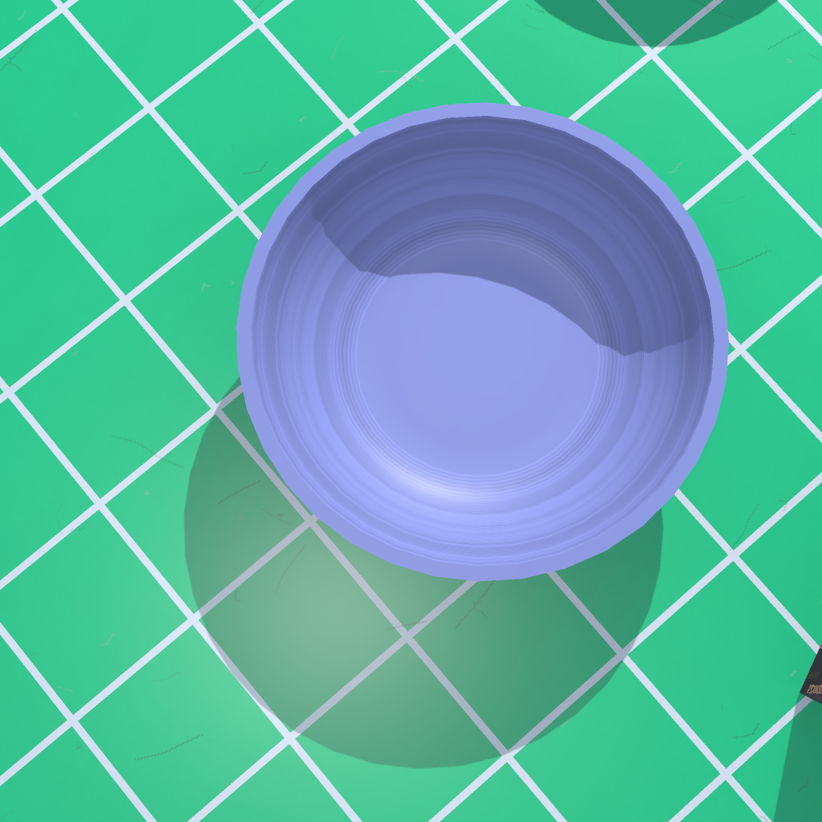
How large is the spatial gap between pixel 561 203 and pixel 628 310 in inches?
1.08

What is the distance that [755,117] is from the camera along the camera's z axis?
0.306 metres

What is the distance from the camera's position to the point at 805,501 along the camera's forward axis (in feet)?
0.950

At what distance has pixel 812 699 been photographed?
282 mm

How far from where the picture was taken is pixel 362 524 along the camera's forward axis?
0.267m

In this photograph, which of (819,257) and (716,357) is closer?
(716,357)

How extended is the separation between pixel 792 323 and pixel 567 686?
0.094 meters

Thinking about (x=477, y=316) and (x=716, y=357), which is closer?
(x=716, y=357)

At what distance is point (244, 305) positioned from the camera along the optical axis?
27.3 centimetres

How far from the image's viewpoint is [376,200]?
28.9cm

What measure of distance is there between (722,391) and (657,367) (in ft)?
0.059

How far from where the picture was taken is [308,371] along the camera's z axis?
0.284 metres

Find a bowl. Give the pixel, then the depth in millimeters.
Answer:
(482, 341), 292 millimeters

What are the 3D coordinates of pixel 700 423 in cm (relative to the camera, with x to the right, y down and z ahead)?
(5.8, 0.3, 26.9)

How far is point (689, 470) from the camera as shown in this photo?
0.875 feet

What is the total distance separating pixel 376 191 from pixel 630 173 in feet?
0.177

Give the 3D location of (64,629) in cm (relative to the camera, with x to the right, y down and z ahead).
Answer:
(-7.3, 4.6, 28.3)
